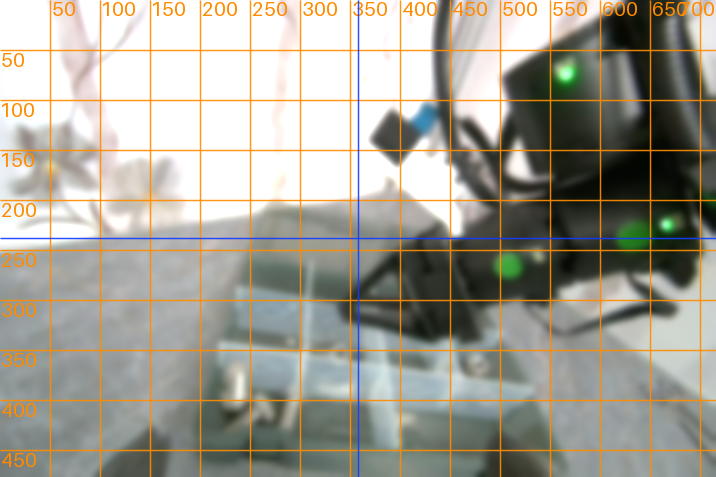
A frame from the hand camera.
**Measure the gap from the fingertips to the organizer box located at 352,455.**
16.1 centimeters

